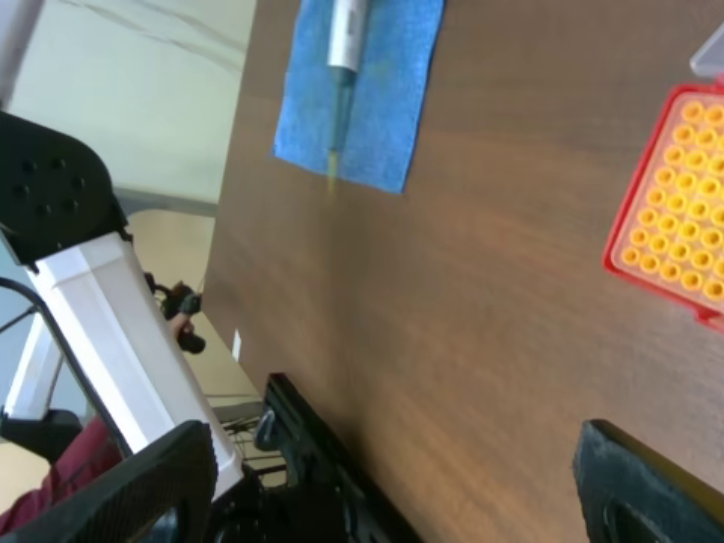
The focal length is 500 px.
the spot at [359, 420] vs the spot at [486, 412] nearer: the spot at [486, 412]
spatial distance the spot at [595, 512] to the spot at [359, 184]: 432 millimetres
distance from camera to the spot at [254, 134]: 744 millimetres
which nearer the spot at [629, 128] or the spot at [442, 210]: the spot at [629, 128]
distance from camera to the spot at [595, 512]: 87 millimetres
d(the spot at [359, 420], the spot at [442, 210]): 217 millimetres
